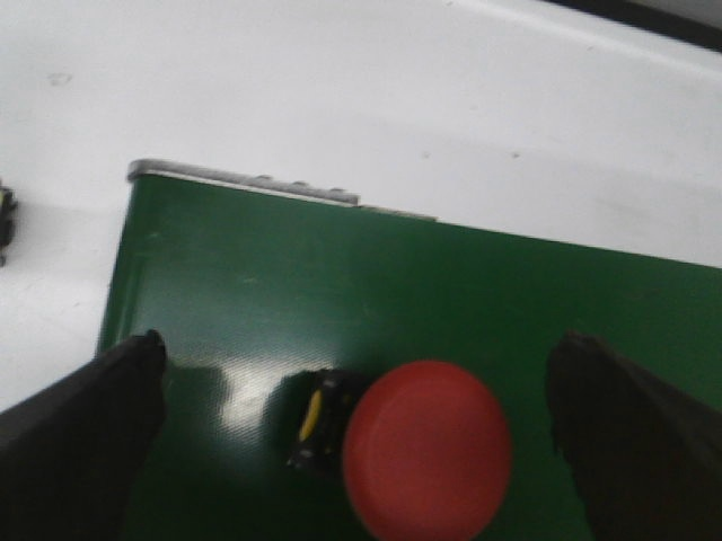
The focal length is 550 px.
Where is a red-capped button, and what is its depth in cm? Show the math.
Location: (428, 462)
Opposite edges: (343, 450), (511, 450)
Size in the image = 511 − 343 = 168 px
Actual size ≈ 4.1 cm
Distance from the camera = focal length × actual size ÷ size in the image = 550 × 4.1 ÷ 168 = 13.4 cm
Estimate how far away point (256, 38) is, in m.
0.29
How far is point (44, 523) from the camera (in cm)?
7.2
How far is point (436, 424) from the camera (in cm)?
13.1
